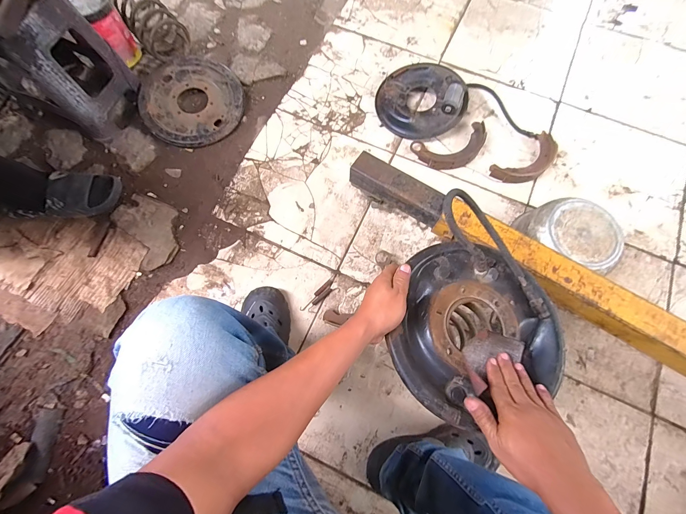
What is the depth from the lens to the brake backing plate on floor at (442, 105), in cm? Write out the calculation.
Edges: (374, 100), (468, 100)
Actual size across the line of sight ~ 28.9 cm
Size in the image = 468 - 374 = 94 px
Focal length ~ 300 px
Depth = focal length * actual size / size in the image = 300 * 28.9 / 94 = 92.2 cm
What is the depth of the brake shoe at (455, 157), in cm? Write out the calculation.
Edges: (411, 151), (485, 127)
Actual size across the line of sight ~ 23.2 cm
Size in the image = sqrt((485 - 411)**2 + (151 - 127)**2) = 78 px
Depth = focal length * actual size / size in the image = 300 * 23.2 / 78 = 89.2 cm
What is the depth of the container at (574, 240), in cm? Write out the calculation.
Edges: (524, 212), (619, 261)
Actual size across the line of sight ~ 27.3 cm
Size in the image = sqrt((619 - 524)**2 + (261 - 212)**2) = 107 px
Depth = focal length * actual size / size in the image = 300 * 27.3 / 107 = 76.5 cm
